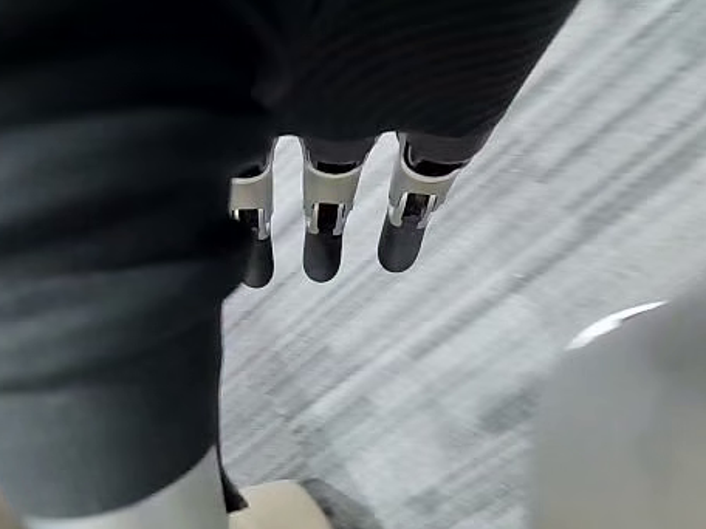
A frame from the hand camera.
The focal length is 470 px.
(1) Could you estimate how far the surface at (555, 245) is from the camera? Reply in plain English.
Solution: It's roughly 59.4cm from the lens.
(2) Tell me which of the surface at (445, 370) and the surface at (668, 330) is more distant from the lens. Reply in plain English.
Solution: The surface at (445, 370) is the more distant one.
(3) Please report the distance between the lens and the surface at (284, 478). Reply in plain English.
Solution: Estimated at 65.2cm.
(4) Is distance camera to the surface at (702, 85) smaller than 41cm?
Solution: No
